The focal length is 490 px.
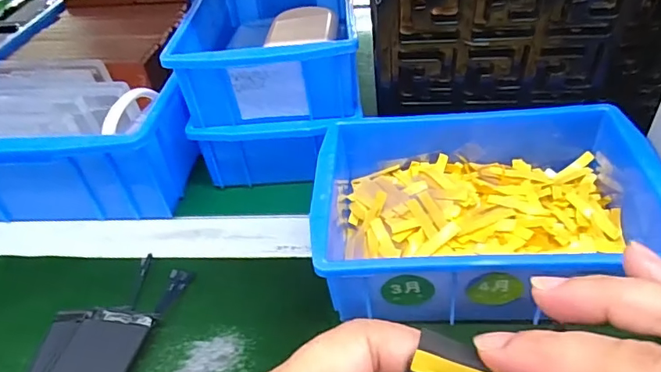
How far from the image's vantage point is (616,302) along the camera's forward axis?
143 mm

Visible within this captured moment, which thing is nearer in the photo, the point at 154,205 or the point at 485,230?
the point at 485,230

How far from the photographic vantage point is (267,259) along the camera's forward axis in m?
0.342

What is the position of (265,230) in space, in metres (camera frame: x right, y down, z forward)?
(-0.048, 0.033, 0.367)

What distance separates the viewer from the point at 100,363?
0.278m

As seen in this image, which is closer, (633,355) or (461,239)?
(633,355)

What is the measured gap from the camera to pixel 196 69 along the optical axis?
1.078ft

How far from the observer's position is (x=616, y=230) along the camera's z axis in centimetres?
29.7

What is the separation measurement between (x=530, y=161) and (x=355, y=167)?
0.418 feet

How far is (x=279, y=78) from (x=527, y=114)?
6.82 inches

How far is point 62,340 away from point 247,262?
11.7cm

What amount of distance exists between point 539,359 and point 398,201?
0.652ft

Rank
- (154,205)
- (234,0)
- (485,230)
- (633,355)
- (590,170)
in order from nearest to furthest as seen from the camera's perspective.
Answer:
(633,355)
(485,230)
(590,170)
(154,205)
(234,0)

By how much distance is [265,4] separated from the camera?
48.8cm

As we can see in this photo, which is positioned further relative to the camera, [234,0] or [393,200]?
[234,0]

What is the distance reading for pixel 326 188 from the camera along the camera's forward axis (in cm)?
29.5

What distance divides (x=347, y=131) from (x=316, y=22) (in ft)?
0.467

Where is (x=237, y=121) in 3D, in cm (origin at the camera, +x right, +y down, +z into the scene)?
(-6.8, -4.8, 36.1)

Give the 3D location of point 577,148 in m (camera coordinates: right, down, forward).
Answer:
(0.175, -0.026, 0.341)

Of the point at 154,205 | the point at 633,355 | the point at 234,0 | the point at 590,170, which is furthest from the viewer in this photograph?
the point at 234,0

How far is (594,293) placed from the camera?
0.147 metres

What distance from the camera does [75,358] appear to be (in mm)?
282

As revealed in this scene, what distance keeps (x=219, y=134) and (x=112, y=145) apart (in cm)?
7.3
